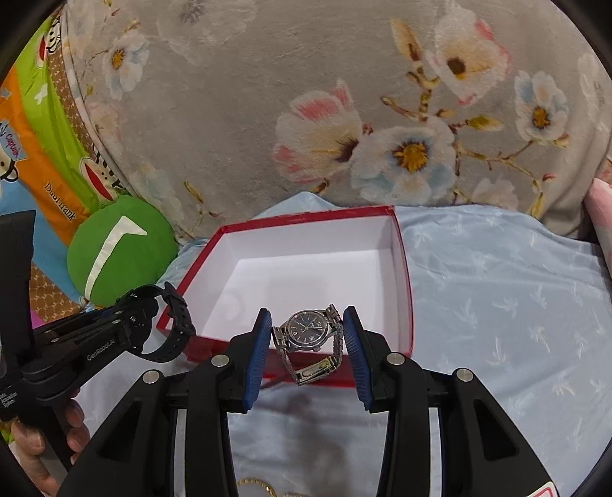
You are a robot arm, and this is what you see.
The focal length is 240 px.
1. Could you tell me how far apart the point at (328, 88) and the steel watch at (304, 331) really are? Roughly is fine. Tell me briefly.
roughly 36 centimetres
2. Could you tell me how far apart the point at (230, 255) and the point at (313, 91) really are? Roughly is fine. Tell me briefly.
roughly 35 centimetres
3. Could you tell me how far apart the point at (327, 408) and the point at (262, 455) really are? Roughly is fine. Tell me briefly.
roughly 10 centimetres
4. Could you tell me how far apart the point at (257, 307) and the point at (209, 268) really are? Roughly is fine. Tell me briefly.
roughly 12 centimetres
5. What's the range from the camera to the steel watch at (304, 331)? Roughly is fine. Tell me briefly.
Somewhere near 12 centimetres.
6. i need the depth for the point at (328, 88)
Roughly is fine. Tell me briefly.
Estimated at 31 centimetres.
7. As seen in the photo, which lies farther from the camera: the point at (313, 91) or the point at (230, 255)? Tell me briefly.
The point at (230, 255).
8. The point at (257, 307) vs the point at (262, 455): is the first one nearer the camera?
no
